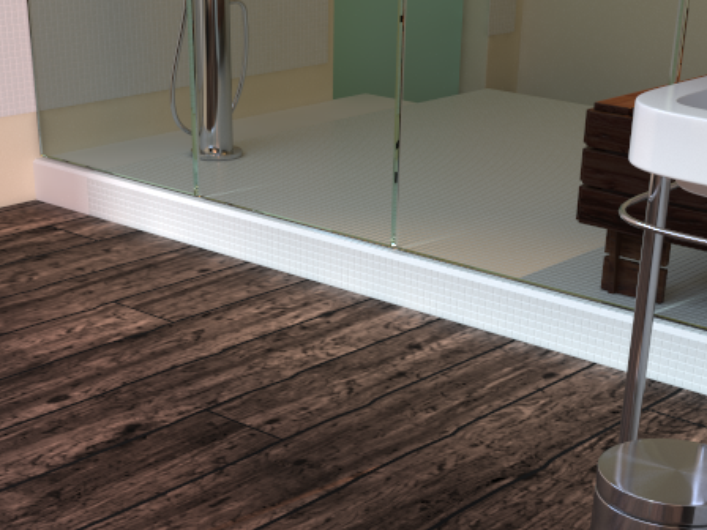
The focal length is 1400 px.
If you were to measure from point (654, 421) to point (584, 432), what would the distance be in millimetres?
156

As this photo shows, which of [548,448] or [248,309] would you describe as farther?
[248,309]

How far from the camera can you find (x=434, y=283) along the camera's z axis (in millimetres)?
3271

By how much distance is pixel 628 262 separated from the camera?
2.93m

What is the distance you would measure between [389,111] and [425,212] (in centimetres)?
25

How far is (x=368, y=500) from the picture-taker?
2.39m

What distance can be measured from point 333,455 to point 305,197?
42.9 inches

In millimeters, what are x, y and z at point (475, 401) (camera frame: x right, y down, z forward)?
(248, 276, 2812)

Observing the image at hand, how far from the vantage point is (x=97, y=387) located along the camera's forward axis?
9.36ft

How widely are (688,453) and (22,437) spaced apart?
129cm

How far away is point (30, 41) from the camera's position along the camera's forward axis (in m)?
4.09

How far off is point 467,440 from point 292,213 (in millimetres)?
1105

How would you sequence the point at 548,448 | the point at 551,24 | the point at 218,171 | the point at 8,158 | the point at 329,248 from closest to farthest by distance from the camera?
the point at 548,448 → the point at 551,24 → the point at 329,248 → the point at 218,171 → the point at 8,158

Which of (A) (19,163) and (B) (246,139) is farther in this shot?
(A) (19,163)

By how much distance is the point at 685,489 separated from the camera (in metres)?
1.82

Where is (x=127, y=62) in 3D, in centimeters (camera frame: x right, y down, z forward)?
(-61, -54, 384)

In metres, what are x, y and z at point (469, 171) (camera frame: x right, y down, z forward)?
(0.26, -0.21, 3.15)

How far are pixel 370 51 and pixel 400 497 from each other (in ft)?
4.07

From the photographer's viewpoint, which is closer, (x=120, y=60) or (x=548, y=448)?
(x=548, y=448)

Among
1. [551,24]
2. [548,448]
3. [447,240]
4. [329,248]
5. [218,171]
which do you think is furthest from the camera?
[218,171]

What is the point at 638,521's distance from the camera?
1.81m

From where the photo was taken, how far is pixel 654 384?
9.56 feet

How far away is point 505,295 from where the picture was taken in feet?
10.3
